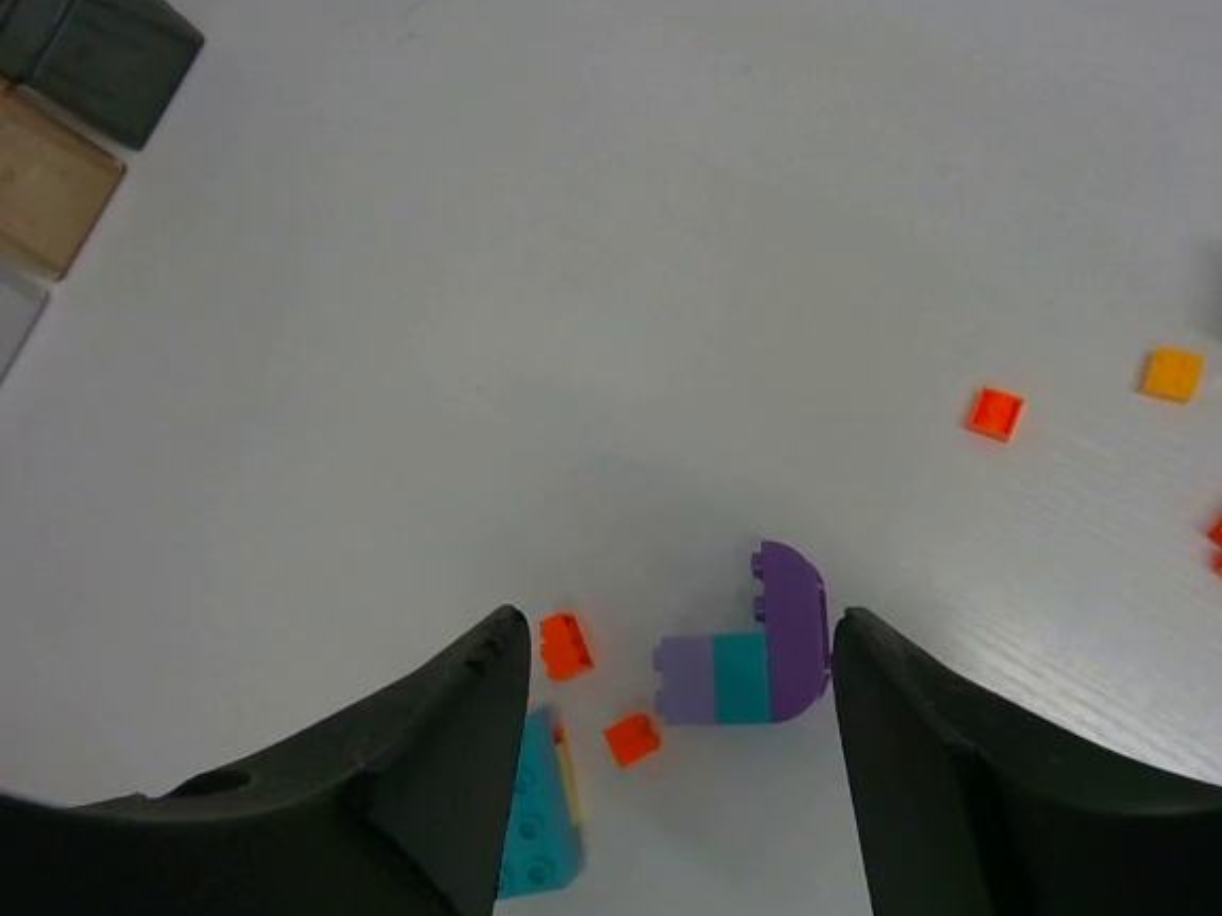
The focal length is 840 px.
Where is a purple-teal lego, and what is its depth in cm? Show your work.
Pixel: (791, 602)
Opposite edges: (785, 545), (800, 712)
Size in the image = √((800 - 785)² + (712 - 545)²) = 168 px
True size ≈ 5.7 cm
Depth = focal length × true size / size in the image = 840 × 5.7 / 168 = 28.5 cm
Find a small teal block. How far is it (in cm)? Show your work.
Pixel: (738, 651)
Opposite edges: (739, 633), (744, 724)
Size in the image = √((744 - 739)² + (724 - 633)²) = 91 px
True size ≈ 3.1 cm
Depth = focal length × true size / size in the image = 840 × 3.1 / 91 = 28.6 cm
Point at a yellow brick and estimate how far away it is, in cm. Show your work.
Pixel: (1174, 375)
Opposite edges: (1148, 368), (1199, 381)
Size in the image = √((1199 - 1148)² + (381 - 368)²) = 53 px
True size ≈ 1.7 cm
Depth = focal length × true size / size in the image = 840 × 1.7 / 53 = 26.9 cm
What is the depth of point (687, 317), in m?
0.348
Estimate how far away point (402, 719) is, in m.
0.093
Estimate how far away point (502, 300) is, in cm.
37.1
